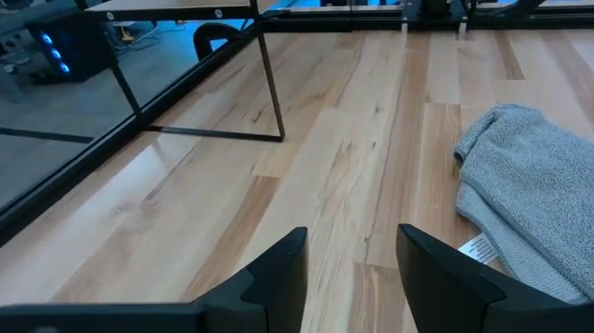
- What lateral correction lines the TCP up with the grey cloth seen at (558, 200)? Roughly is fine. Write numbers in words.
- Right: eighteen centimetres.
- Please estimate how far the grey cloth seen at (558, 200) lies ahead of the gripper tips along its pointing axis. Roughly is fine. Write numbers in words.
- Fifteen centimetres.
